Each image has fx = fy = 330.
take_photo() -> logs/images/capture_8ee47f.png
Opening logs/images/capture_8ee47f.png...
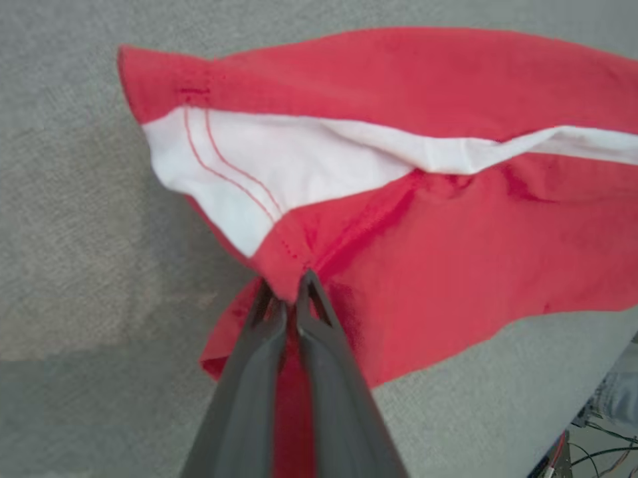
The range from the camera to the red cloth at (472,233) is 192mm.
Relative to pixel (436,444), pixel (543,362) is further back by 44mm.
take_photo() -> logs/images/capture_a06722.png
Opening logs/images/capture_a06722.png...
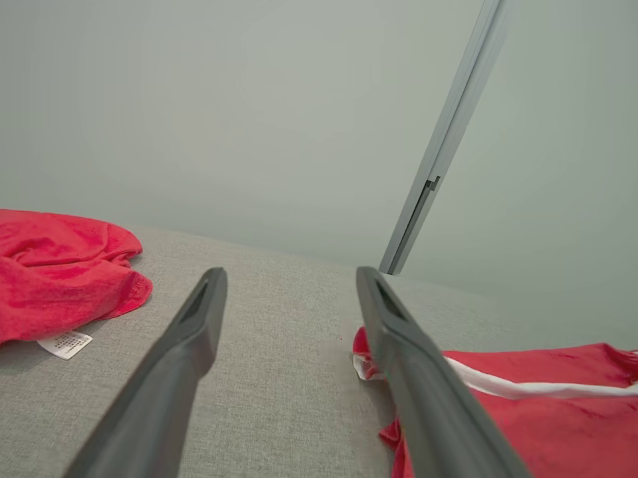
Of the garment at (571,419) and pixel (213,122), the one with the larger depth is pixel (213,122).
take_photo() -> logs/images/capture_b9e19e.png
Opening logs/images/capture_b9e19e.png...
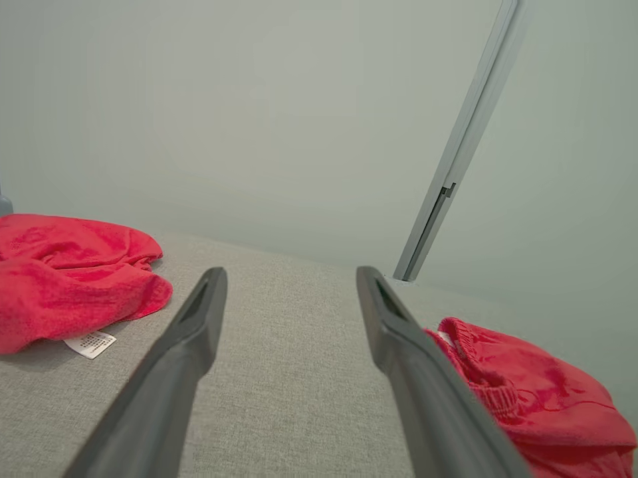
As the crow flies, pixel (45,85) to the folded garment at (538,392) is 885mm.
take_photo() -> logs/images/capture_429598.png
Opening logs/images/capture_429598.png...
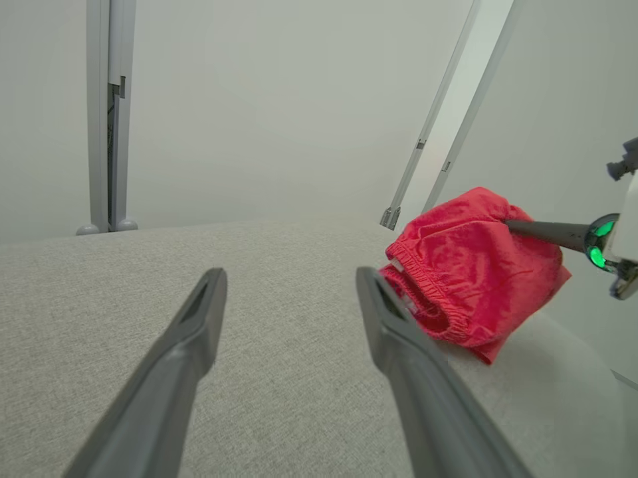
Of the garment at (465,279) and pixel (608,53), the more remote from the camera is pixel (608,53).
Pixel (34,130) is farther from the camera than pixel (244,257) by 87mm.
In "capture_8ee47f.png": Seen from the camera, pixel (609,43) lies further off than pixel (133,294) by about 149mm.
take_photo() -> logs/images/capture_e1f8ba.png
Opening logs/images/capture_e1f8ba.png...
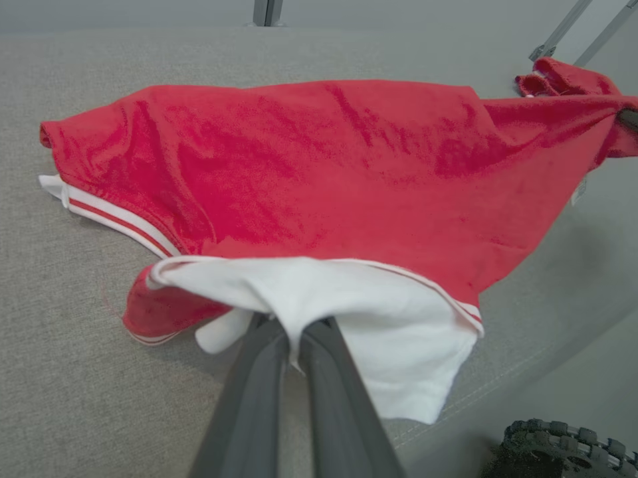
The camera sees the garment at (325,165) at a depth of 265mm.
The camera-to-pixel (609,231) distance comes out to 406mm.
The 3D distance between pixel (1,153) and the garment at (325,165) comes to 239mm.
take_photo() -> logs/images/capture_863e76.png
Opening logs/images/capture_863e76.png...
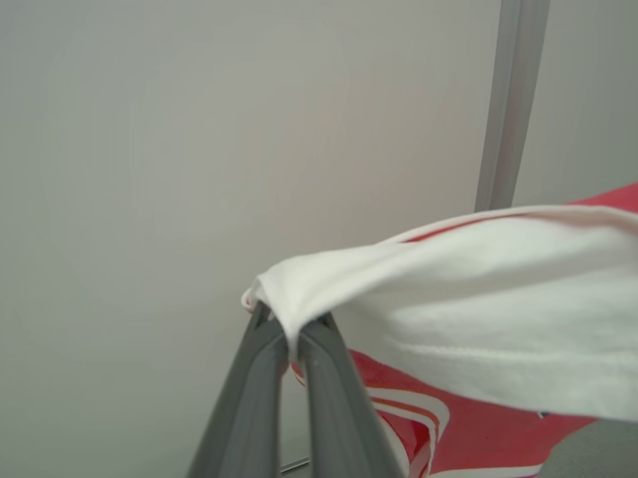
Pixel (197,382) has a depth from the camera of 427mm.
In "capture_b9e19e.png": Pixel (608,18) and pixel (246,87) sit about 738mm from each other.
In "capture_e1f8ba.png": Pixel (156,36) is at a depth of 363mm.
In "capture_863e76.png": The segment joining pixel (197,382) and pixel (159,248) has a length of 206mm.
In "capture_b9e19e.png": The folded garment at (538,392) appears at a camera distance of 260mm.
